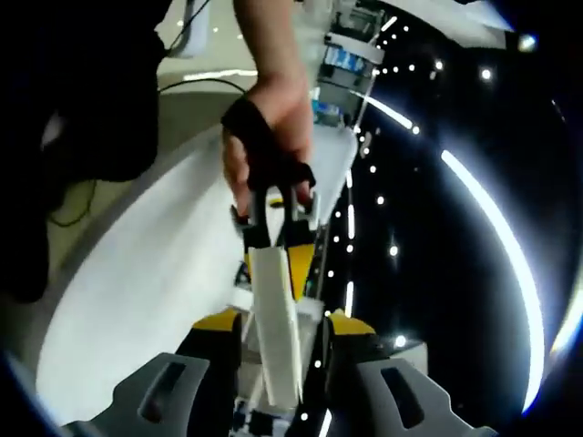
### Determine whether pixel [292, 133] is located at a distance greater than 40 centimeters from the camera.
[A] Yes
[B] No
[B] No

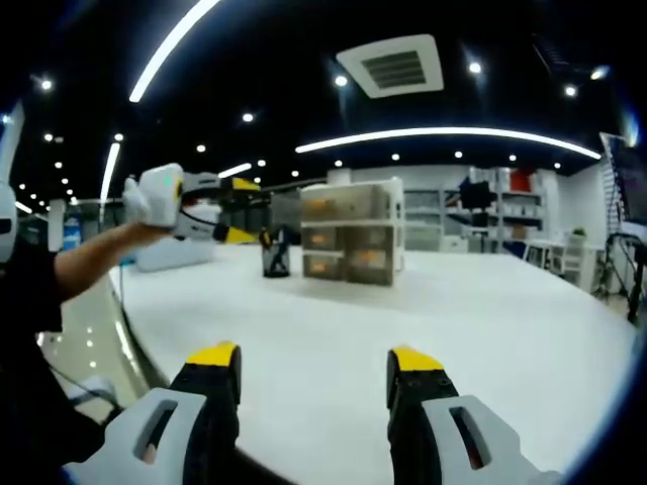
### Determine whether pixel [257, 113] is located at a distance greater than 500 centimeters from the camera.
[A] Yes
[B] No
[B] No

